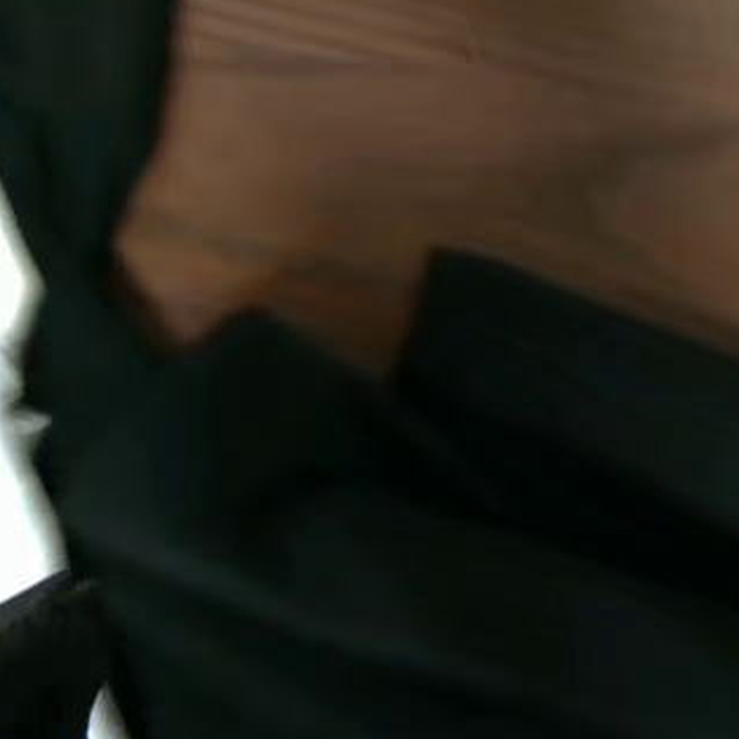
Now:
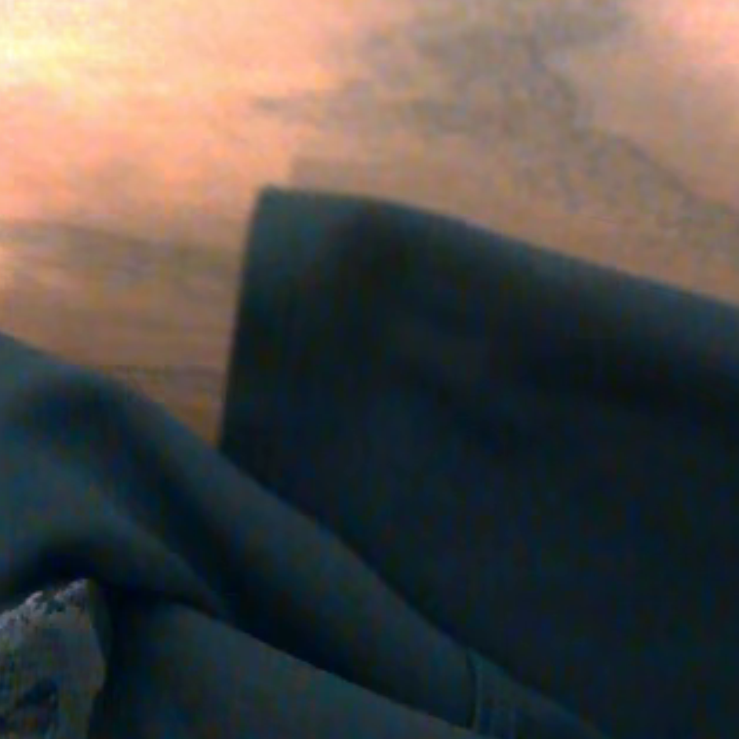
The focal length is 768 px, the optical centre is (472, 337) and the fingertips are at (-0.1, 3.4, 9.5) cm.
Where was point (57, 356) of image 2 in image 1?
[301, 330]
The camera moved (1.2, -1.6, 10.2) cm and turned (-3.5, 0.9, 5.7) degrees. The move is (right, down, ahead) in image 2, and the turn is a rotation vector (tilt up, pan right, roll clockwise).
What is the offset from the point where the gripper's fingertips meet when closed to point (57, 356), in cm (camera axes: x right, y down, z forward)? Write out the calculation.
In image 1: (301, 330)
Lens distortion: small
With the camera's turn undone = (301, 330) rotated by (3.5, -0.9, -5.7) degrees = (286, 301)
Shift in x = 286 - 57 = 229 px
Pixels from centre = 286 - 472 = -186 px
Depth = (focal length × move right - pixels from centre × move ahead) / shift = (768 × 1.2 - (-186) × 10.2) / 229 = (921.6 - (-1897.2)) / 229 = 2818.8 / 229 = 12.3 cm
Right of the camera = (x - centre x) × depth / focal length = (57 - 472) × 12.3 / 768 = -6.6 cm
Down from the camera = (y - centre y) × depth / focal length = (356 - 337) × 12.3 / 768 = 0.3 cm
Offset = (right, down, depth) - fingertips = (-6.6, 0.3, 12.3) - (-0.1, 3.4, 9.5) = (-6.5, -3.1, 2.8) cm
Between the fingers? no
